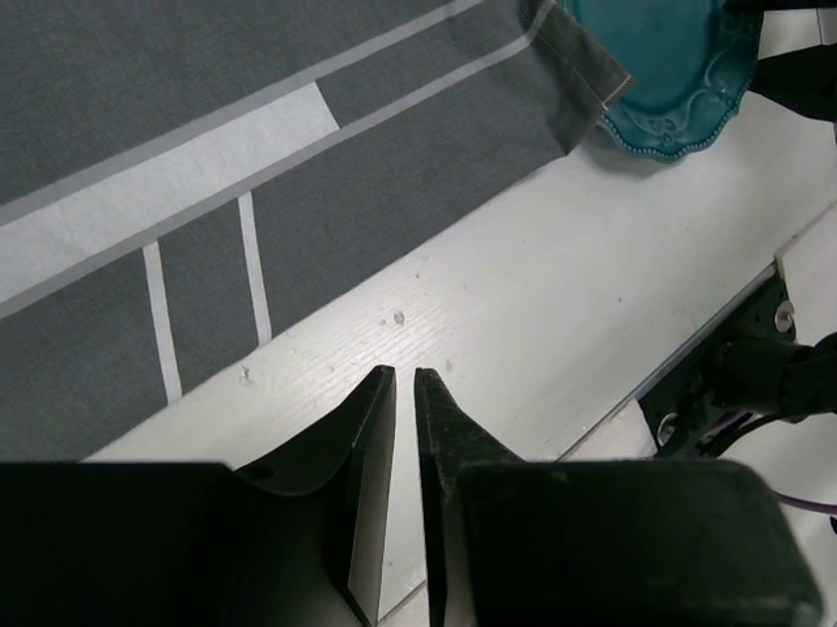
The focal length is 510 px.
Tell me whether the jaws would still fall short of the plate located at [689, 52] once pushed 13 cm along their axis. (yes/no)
Yes

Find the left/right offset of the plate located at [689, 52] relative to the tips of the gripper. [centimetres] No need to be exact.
right 20

